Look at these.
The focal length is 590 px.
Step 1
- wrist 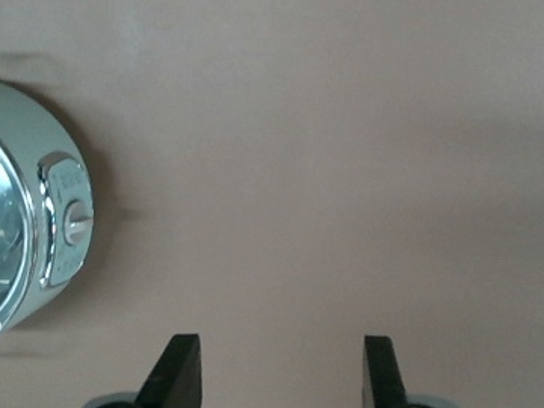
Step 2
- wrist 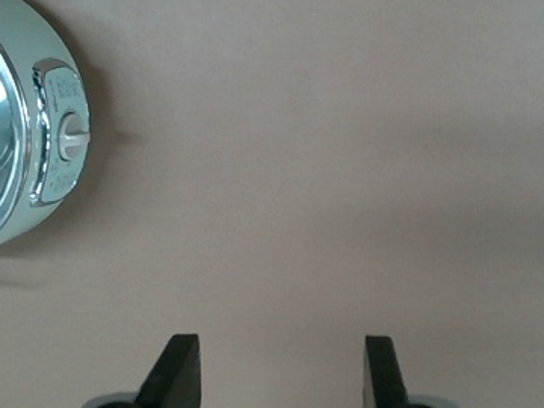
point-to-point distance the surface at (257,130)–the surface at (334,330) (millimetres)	222
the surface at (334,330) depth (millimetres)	615
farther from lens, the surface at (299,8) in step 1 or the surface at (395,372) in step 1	surface at (299,8) in step 1
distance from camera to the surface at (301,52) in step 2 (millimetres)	551
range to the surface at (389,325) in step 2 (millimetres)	611
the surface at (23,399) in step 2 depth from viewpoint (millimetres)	655
